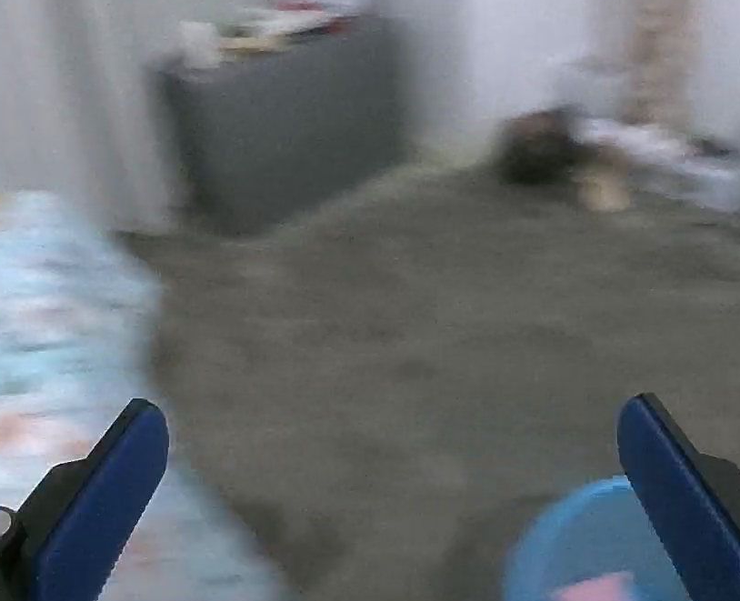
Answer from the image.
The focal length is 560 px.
I'd like to know how much farther the point at (x=408, y=28) is than the point at (x=127, y=377) from where the camera is. 0.91 m
From this vantage point, how far off is the point at (x=734, y=103)? 1.19 m
how far the point at (x=408, y=28) from the point at (x=622, y=122) 0.59 m
what is distance of the point at (x=521, y=144) to the camera 1.34 m
